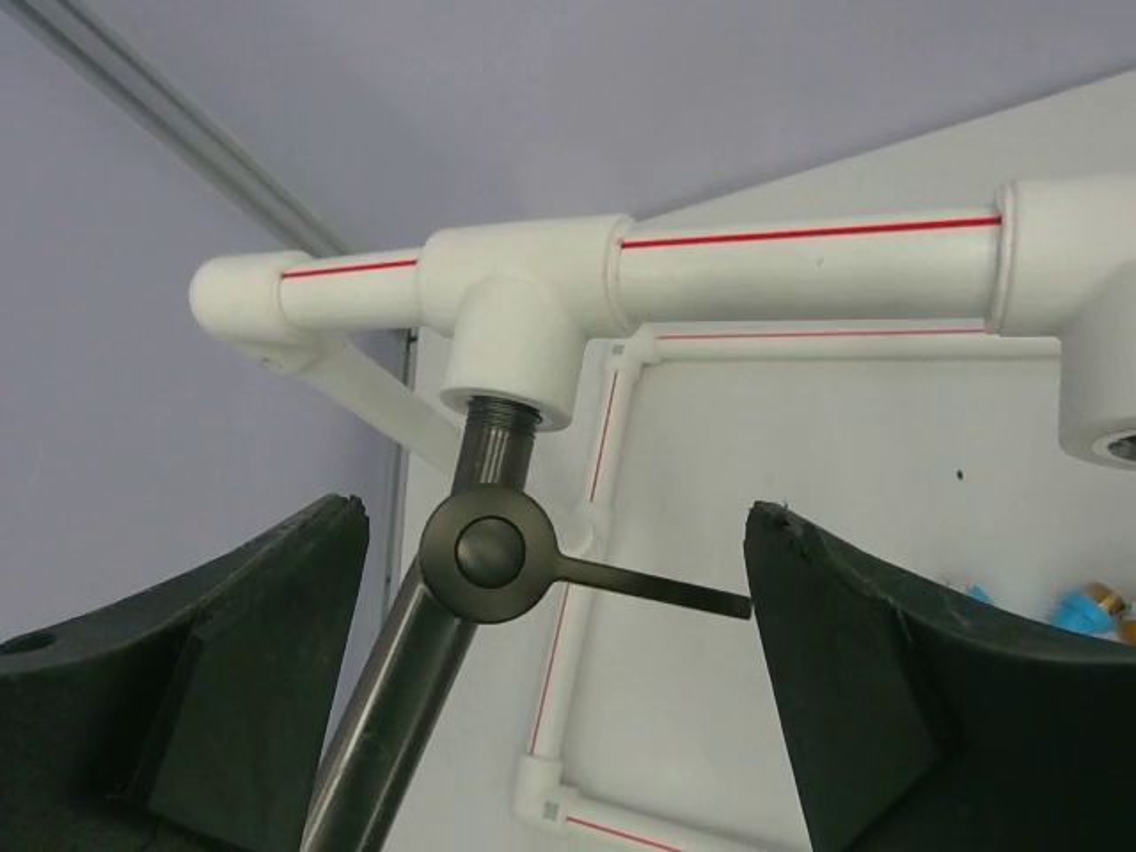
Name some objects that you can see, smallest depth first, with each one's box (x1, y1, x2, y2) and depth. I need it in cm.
1. white pipe frame: [190, 178, 1136, 852]; 13.6 cm
2. black round valve handle: [417, 485, 753, 623]; 17.1 cm
3. dark metal pipe: [302, 398, 540, 852]; 17.7 cm
4. blue plastic object: [1051, 591, 1115, 635]; 41.1 cm

